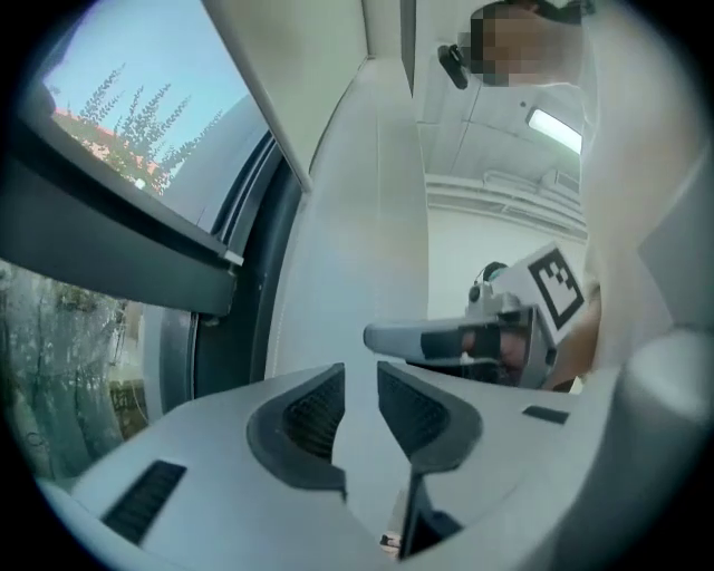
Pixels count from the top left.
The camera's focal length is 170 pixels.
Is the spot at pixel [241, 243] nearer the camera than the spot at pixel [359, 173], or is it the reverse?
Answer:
the spot at pixel [241, 243]
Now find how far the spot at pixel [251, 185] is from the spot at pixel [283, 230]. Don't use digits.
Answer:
nine centimetres
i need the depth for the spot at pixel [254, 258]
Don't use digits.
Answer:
twenty-three centimetres
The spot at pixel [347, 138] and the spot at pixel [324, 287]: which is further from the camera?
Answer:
the spot at pixel [347, 138]
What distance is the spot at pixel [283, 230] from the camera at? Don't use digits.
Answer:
twenty-five centimetres
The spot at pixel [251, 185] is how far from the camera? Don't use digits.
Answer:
twenty-one centimetres
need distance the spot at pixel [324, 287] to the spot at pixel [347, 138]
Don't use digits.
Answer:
thirty-five centimetres
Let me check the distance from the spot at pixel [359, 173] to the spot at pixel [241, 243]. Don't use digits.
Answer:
twenty-four centimetres
